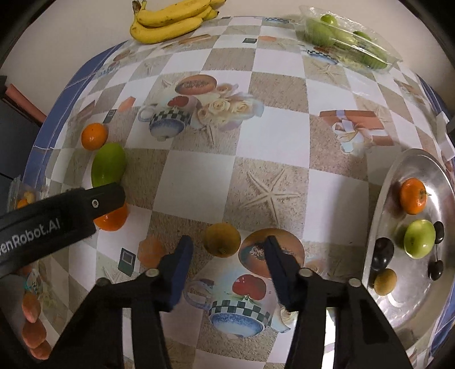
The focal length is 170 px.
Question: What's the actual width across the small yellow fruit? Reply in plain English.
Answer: In reality, the small yellow fruit is 0.028 metres wide.

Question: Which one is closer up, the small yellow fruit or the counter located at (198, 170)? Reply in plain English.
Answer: From the camera's viewpoint, the closer of the small yellow fruit and the counter is the small yellow fruit.

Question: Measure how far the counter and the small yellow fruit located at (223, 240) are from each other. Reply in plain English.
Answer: The direct distance between the counter and the small yellow fruit works out to 0.069 metres.

